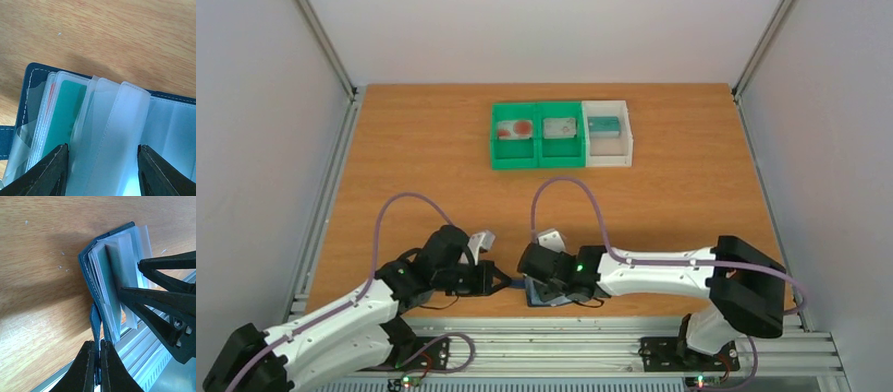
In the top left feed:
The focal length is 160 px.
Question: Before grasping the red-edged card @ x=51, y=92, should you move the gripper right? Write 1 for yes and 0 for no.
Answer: 0

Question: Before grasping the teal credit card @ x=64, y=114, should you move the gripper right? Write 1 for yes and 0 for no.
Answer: 0

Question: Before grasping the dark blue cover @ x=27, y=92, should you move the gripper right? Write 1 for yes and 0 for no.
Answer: 0

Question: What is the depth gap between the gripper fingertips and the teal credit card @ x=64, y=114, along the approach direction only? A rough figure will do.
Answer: Approx. 1 cm.

